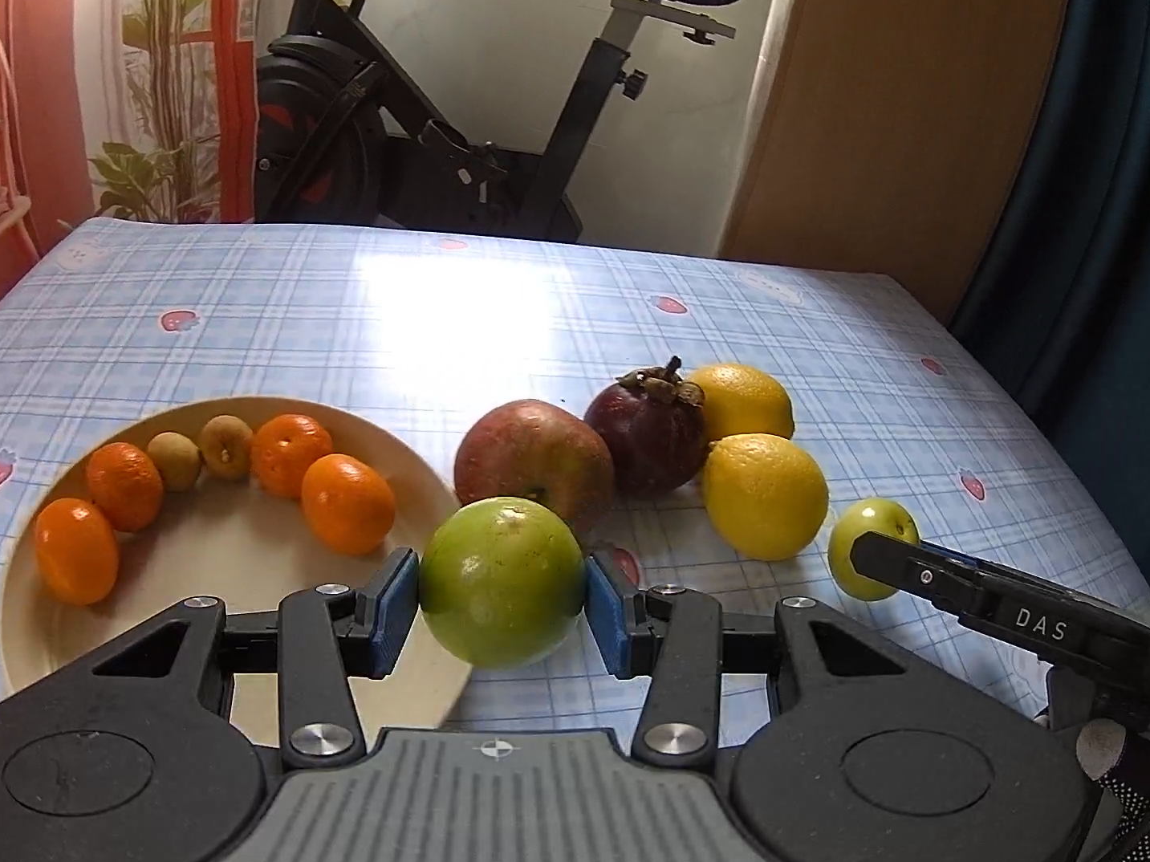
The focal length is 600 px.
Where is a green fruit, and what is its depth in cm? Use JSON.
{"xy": [503, 577], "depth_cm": 12.6}
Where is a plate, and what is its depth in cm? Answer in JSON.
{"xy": [231, 541], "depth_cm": 23.4}
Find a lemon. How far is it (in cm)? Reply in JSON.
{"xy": [761, 486], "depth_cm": 23.9}
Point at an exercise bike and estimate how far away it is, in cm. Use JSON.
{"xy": [330, 164], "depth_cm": 108.9}
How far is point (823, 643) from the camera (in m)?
0.083
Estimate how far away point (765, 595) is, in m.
0.251
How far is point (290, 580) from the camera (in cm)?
22.5
